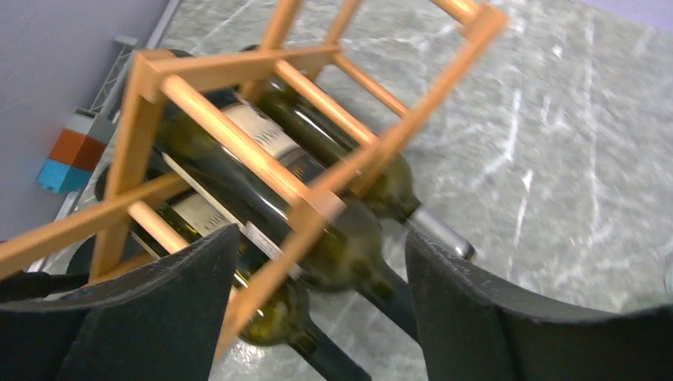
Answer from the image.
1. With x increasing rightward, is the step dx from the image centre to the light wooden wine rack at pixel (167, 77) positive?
No.
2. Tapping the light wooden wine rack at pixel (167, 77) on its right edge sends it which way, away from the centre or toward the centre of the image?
Away from the centre.
